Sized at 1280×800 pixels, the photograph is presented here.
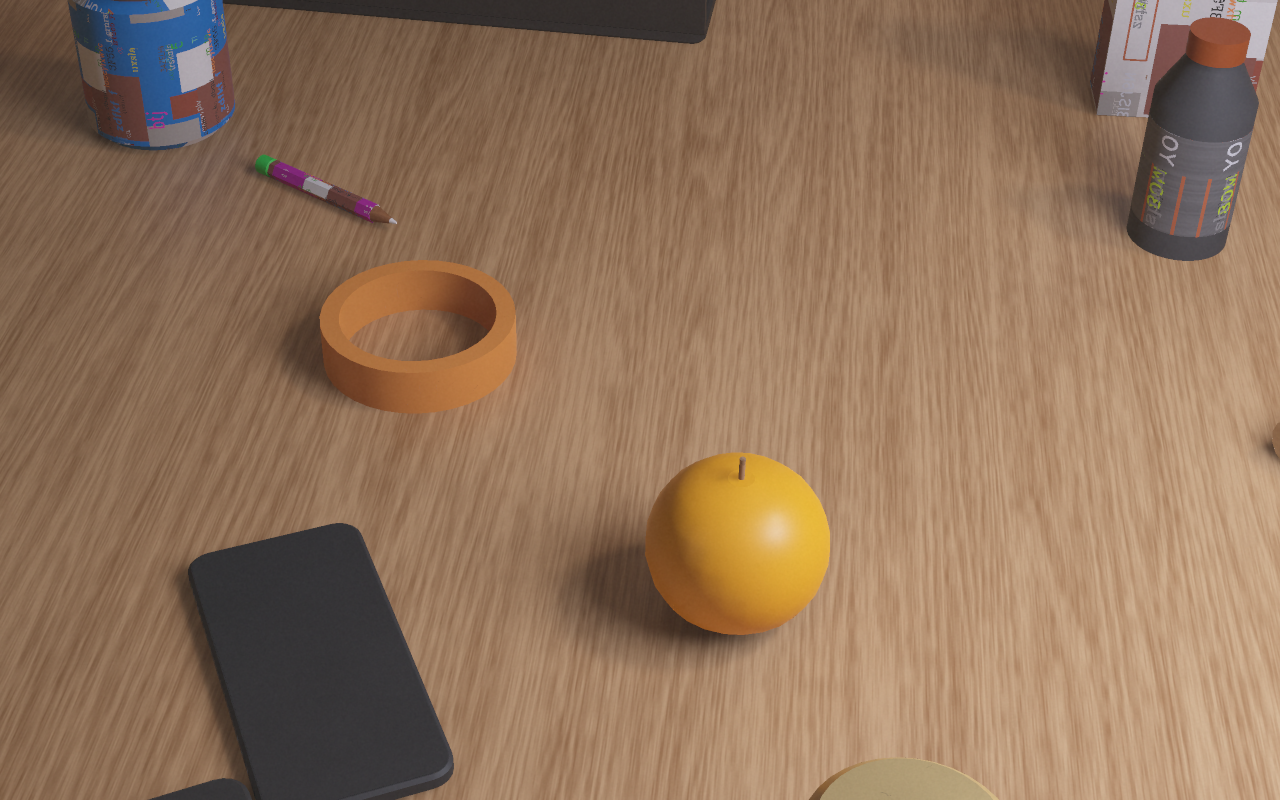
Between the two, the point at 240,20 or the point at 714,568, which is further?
the point at 240,20

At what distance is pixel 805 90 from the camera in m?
1.180

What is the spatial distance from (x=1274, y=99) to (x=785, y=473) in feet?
1.794

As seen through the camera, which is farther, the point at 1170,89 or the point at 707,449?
the point at 1170,89

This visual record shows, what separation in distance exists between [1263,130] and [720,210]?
13.23 inches

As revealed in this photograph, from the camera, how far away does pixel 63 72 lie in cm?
118.3

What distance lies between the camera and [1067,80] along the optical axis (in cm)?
119.6

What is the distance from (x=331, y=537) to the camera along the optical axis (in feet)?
2.770

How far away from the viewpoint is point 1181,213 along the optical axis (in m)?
1.023

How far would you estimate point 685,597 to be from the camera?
30.79 inches

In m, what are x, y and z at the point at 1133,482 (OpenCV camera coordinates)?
(0.225, 0.038, 0.895)

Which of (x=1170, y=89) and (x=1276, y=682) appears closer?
(x=1276, y=682)

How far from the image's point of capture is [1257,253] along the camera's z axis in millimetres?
1047

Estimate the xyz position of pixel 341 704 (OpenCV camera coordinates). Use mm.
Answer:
(-117, 119, 767)

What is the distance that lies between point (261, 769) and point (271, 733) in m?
0.018

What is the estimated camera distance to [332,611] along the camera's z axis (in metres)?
0.808

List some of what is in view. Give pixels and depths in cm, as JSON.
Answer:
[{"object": "pencil", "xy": [322, 190], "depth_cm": 106.6}]

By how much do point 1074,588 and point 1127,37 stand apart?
421mm
